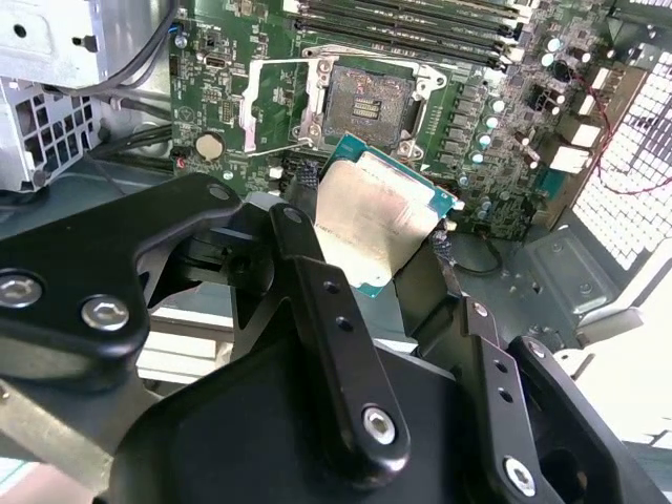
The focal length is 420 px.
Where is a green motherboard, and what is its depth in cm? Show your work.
Position in the image: (446, 84)
Edges: (174, 119), (560, 119)
Size in the image = 560 - 174 = 386 px
Real size ≈ 28.7 cm
Distance = focal length · real size / size in the image = 420 · 28.7 / 386 = 31.2 cm
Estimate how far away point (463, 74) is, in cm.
29.0
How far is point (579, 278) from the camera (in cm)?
26.6
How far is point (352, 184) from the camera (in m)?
0.14
